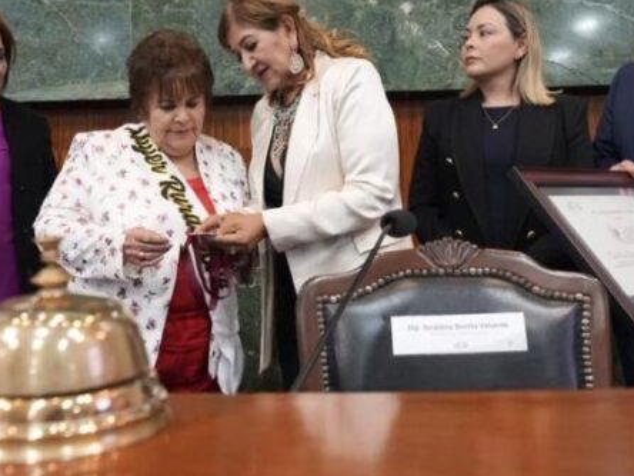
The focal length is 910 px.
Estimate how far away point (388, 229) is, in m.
1.22
